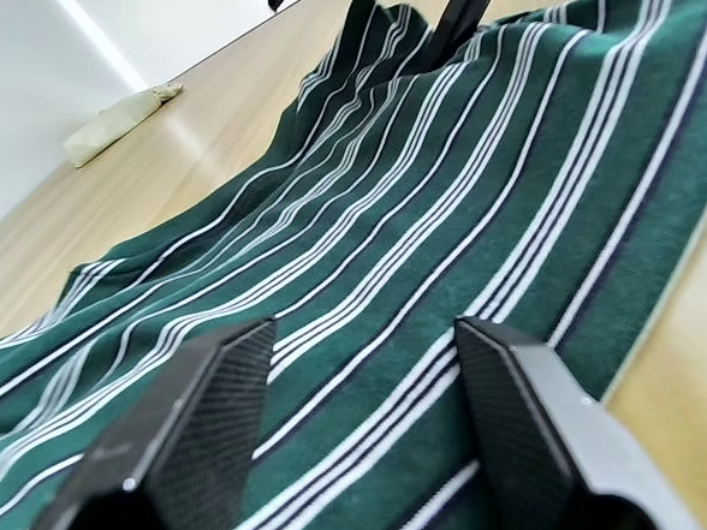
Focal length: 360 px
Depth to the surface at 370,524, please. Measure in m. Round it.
roughly 0.09 m

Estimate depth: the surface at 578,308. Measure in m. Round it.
roughly 0.10 m

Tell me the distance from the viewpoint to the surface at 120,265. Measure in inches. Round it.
roughly 9 in

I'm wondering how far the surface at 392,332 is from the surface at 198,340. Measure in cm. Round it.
roughly 6 cm

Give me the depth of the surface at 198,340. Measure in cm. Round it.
roughly 8 cm

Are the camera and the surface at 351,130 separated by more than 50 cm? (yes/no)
no

